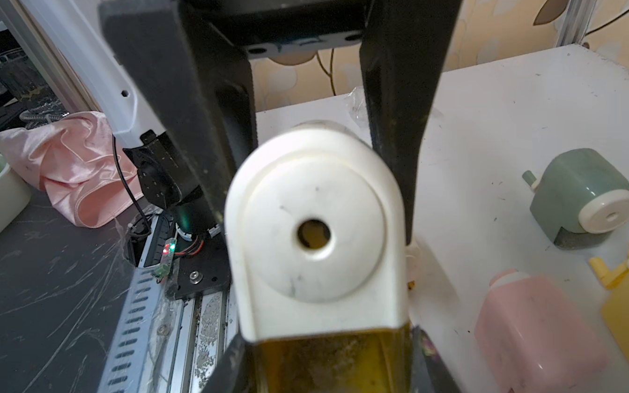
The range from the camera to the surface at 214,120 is 0.094 m.
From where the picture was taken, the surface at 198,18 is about 0.086 m away.
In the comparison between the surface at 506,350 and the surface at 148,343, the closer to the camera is the surface at 506,350.
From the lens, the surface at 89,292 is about 0.388 m away.
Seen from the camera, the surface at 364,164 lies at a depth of 0.079 m.
